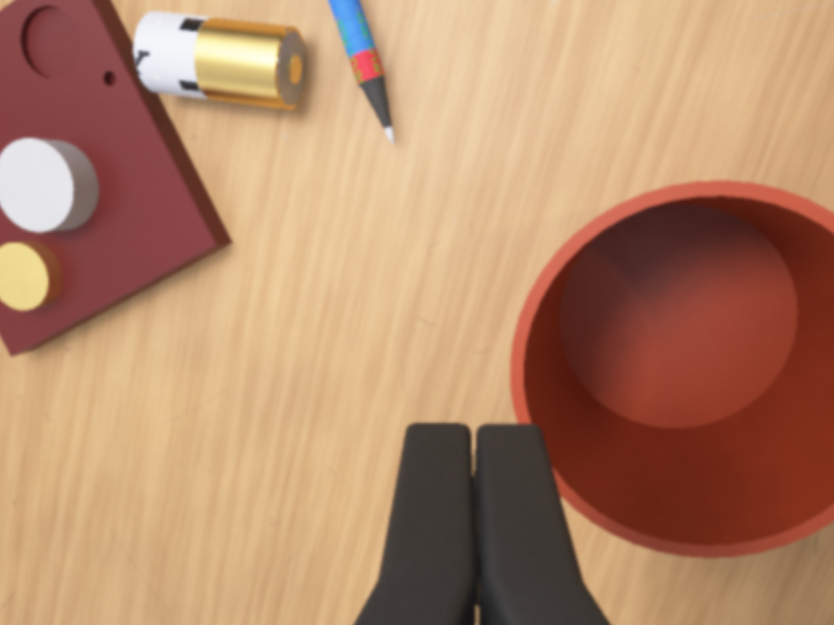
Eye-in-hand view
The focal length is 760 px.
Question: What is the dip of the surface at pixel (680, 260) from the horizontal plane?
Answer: 0°

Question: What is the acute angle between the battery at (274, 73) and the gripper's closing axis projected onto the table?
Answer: 7°

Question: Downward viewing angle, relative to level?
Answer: 73°

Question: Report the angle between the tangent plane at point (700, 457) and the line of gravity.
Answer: 3°

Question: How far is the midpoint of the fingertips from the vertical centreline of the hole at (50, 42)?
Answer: 20cm

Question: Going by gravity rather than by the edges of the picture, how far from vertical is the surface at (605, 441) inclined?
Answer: 3°

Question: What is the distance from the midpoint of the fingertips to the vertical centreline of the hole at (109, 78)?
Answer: 17cm

